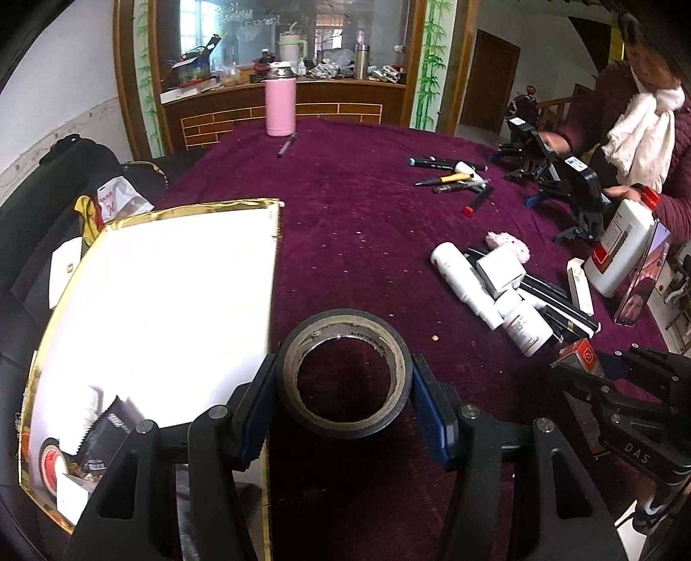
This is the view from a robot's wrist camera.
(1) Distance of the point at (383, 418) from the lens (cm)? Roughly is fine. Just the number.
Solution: 10
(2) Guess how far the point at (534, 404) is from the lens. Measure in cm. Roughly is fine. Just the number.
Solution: 17
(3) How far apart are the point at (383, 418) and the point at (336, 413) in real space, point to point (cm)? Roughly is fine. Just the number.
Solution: 8
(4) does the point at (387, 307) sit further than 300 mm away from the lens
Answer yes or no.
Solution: no
